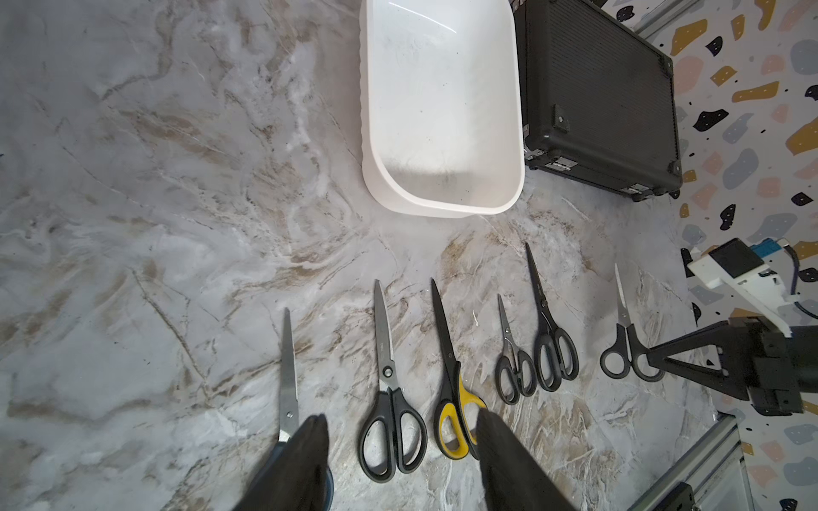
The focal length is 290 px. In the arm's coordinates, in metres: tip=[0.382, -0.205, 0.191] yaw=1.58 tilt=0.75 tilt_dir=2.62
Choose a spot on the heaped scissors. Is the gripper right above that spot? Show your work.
Heaped scissors: pixel (390, 409)
Spot straight below the gripper: (319, 356)
Gap right in the image ≈ 0.066 m
Gap up in the image ≈ -0.048 m
Image right, in the arm's axes = (cos(yaw), sin(yaw)) = (cos(1.58), sin(1.58)) = (-0.009, 1.000)
Image up, in the arm's axes = (-sin(yaw), cos(yaw)) = (-1.000, -0.009)
Move = gap right × image right + gap up × image up = 0.066 × (-0.009, 1.000) + (-0.048) × (-1.000, -0.009) = (0.047, 0.066) m
New position = tip + move = (0.382, -0.205) + (0.047, 0.066) = (0.429, -0.139) m
Distance to move = √(0.047² + 0.066²) = 0.081 m
Lined up (within 0.02 m)? 0.081 ≥ 0.02, so no
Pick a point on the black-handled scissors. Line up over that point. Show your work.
Black-handled scissors: pixel (549, 332)
Spot straight below the gripper: (319, 356)
Gap right in the image ≈ 0.279 m
Gap up in the image ≈ 0.011 m
Image right, in the arm's axes = (cos(yaw), sin(yaw)) = (cos(1.58), sin(1.58)) = (-0.009, 1.000)
Image up, in the arm's axes = (-sin(yaw), cos(yaw)) = (-1.000, -0.009)
Move = gap right × image right + gap up × image up = 0.279 × (-0.009, 1.000) + 0.011 × (-1.000, -0.009) = (-0.014, 0.279) m
New position = tip + move = (0.382, -0.205) + (-0.014, 0.279) = (0.368, 0.074) m
Distance to move = √((-0.014)² + 0.279²) = 0.279 m
Lined up before moving (within 0.02 m)? 0.279 ≥ 0.02, so no
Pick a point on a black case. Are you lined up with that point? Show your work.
Black case: pixel (600, 135)
Spot straight below the gripper: (319, 356)
Gap right in the image ≈ 0.312 m
Gap up in the image ≈ 0.236 m
Image right, in the arm's axes = (cos(yaw), sin(yaw)) = (cos(1.58), sin(1.58)) = (-0.009, 1.000)
Image up, in the arm's axes = (-sin(yaw), cos(yaw)) = (-1.000, -0.009)
Move = gap right × image right + gap up × image up = 0.312 × (-0.009, 1.000) + 0.236 × (-1.000, -0.009) = (-0.239, 0.310) m
New position = tip + move = (0.382, -0.205) + (-0.239, 0.310) = (0.143, 0.105) m
Distance to move = √((-0.239)² + 0.310²) = 0.391 m
Lined up (within 0.02 m)? 0.391 ≥ 0.02, so no
